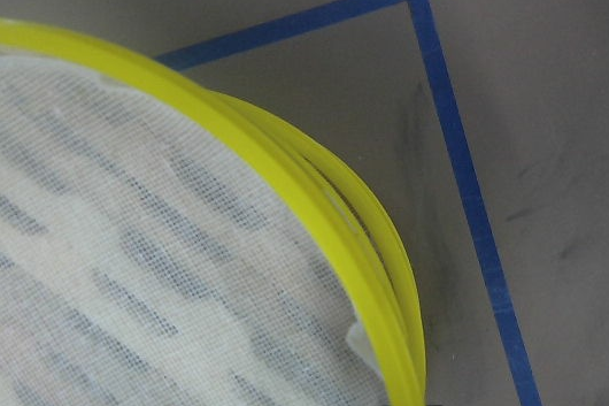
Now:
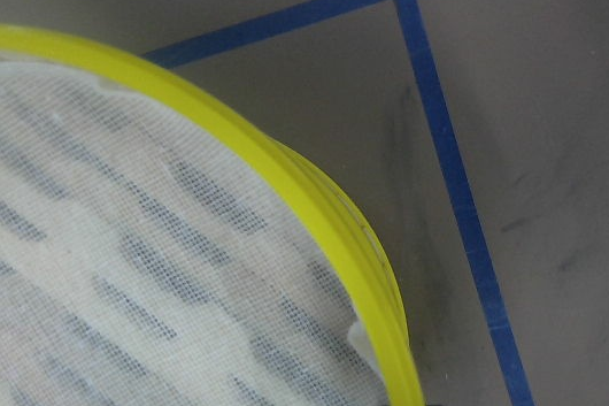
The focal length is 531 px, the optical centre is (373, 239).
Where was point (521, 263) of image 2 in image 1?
[524, 251]
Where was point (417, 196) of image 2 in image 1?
[428, 186]
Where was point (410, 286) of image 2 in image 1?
[420, 271]
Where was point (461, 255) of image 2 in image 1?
[468, 243]
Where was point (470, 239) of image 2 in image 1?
[477, 228]
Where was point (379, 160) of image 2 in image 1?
[392, 152]
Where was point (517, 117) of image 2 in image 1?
[522, 114]
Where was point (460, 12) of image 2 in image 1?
[470, 14]
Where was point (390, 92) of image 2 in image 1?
[403, 89]
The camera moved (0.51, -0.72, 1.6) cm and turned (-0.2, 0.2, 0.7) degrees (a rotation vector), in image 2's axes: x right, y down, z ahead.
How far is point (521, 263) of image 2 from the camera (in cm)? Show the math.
Same point in image 1: (524, 251)
Lens distortion: small
With the camera's turn undone = (524, 251) rotated by (0.2, -0.2, -0.7) degrees = (522, 247)
Parallax in y = 247 - 263 = -16 px
Pixels from centre = 247 - 239 = 8 px
Depth = (focal length * move down - pixels from centre * move ahead) / parallax = (531 * (-0.72) - 8 * 1.6) / (-16) = (-382.32 - 12.8) / (-16) = -395.12 / (-16) = 24.7 cm
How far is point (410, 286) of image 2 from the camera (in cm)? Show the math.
Same point in image 1: (420, 271)
Lens distortion: small
With the camera's turn undone = (420, 271) rotated by (0.2, -0.2, -0.7) degrees = (418, 269)
Parallax in y = 269 - 286 = -17 px
Pixels from centre = 269 - 239 = 30 px
Depth = (focal length * move down - pixels from centre * move ahead) / parallax = (531 * (-0.72) - 30 * 1.6) / (-17) = (-382.32 - 48) / (-17) = -430.32 / (-17) = 25.3 cm
